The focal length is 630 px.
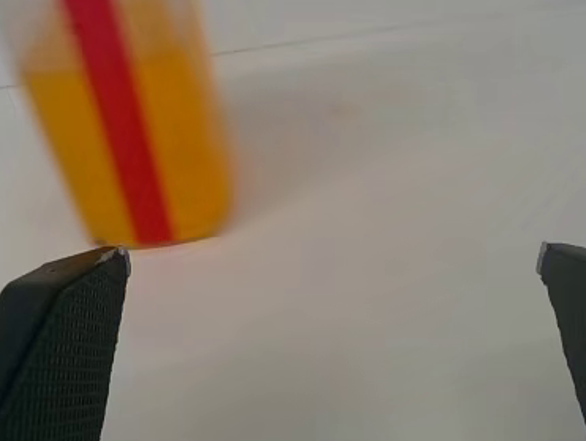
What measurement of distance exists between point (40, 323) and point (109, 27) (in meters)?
0.101

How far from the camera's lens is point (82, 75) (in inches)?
6.10

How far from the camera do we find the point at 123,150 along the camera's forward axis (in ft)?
0.552

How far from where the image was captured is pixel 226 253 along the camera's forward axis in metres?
0.187

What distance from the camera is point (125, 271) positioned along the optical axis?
10.2cm

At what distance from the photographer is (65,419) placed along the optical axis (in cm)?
7.3

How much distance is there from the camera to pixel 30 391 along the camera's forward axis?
65mm

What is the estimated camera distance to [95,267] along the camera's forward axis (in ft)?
0.281

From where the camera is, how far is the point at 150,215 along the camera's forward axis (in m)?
0.182

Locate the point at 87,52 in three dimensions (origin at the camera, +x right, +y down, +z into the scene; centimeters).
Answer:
(-5.0, -4.1, 15.2)

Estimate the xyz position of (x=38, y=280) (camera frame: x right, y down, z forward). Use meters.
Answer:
(-0.032, 0.008, 0.077)

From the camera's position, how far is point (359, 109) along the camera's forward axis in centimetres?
22.9

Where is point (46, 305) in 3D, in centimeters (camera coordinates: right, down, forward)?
(-2.8, 1.0, 7.1)

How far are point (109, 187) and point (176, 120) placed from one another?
2.8 cm
